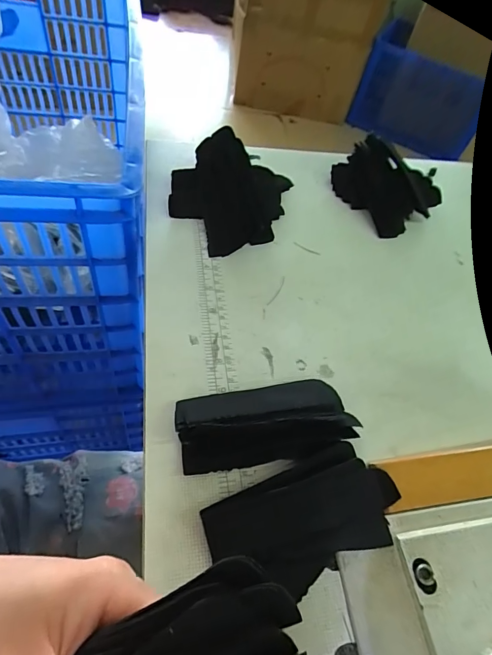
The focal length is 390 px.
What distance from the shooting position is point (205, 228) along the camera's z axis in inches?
15.59

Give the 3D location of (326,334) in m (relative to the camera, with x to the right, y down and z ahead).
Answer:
(0.070, 0.006, 0.342)

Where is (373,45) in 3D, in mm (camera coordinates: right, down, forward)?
(653, -1447, 2018)

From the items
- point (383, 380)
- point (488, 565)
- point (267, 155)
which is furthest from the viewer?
point (267, 155)

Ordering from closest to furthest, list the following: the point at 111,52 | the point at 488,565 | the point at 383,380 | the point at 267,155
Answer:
the point at 488,565
the point at 383,380
the point at 267,155
the point at 111,52

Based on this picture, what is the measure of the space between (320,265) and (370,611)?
0.28 m

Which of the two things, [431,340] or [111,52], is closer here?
[431,340]

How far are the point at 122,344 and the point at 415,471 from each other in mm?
404

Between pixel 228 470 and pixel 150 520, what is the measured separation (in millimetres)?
56

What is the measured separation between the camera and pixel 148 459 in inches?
10.23

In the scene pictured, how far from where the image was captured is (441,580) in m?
0.23

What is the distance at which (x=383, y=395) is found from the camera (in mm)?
314

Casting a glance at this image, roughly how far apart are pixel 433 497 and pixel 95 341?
43.4 cm

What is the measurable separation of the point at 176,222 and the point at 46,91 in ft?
2.29

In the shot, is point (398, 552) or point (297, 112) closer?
point (398, 552)

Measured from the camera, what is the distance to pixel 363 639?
219mm

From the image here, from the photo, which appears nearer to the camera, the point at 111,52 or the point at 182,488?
the point at 182,488

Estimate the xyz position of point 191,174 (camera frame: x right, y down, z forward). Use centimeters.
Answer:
(-5.9, -16.3, 41.9)

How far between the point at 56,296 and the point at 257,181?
261 mm

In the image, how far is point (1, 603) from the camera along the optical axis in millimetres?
141

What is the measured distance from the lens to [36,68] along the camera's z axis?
31.03 inches

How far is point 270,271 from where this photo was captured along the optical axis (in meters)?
0.37

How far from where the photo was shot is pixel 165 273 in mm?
369
